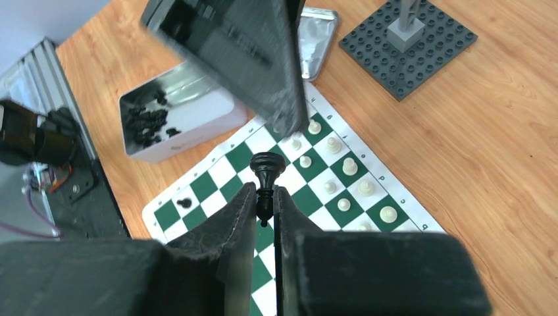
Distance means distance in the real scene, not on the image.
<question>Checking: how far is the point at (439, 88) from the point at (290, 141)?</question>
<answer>The segment joining the point at (439, 88) and the point at (290, 141) has a length of 8.2 inches.</answer>
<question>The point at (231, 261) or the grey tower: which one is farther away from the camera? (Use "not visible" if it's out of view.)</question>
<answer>As for the point at (231, 261) and the grey tower, the farther away is the grey tower.</answer>
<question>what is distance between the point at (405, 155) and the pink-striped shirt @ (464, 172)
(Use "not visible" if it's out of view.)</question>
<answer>not visible</answer>
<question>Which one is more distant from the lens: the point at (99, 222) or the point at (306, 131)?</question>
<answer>Of the point at (99, 222) and the point at (306, 131), the one sitting further away is the point at (99, 222).</answer>
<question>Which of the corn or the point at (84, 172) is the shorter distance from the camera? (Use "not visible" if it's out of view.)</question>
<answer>not visible</answer>
